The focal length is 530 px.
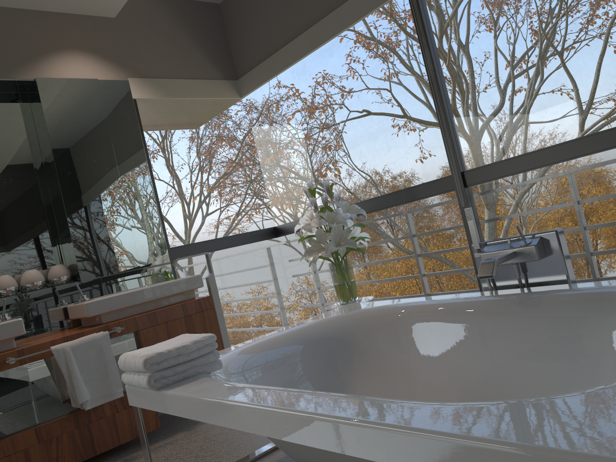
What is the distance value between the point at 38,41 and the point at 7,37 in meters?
0.18

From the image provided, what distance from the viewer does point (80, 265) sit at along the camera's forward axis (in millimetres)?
3362

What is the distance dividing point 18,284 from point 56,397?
0.91 m

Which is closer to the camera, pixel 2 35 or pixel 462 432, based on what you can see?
pixel 462 432

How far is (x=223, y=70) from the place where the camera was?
4.36 metres

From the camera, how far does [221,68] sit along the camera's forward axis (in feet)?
14.3

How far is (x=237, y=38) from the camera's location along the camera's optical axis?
4343mm

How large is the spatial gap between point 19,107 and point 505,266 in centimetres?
316

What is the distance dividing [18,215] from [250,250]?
6244mm

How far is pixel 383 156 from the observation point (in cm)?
554

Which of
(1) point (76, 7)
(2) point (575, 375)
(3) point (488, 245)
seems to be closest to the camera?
(2) point (575, 375)

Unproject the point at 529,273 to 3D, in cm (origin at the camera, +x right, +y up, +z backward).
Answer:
(93, -20, -225)

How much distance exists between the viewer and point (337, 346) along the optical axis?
256 cm

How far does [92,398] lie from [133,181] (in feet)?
4.99

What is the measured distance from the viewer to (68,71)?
140 inches

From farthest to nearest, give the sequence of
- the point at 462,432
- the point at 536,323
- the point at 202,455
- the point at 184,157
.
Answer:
1. the point at 184,157
2. the point at 202,455
3. the point at 536,323
4. the point at 462,432

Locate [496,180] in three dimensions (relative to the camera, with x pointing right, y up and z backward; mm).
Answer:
(5467, 1301, -15464)

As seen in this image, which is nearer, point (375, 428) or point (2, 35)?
point (375, 428)

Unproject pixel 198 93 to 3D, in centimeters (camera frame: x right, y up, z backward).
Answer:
(-85, 103, -416)

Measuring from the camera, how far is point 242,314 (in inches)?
368

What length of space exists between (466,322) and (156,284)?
1893 millimetres

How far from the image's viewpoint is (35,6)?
345 centimetres
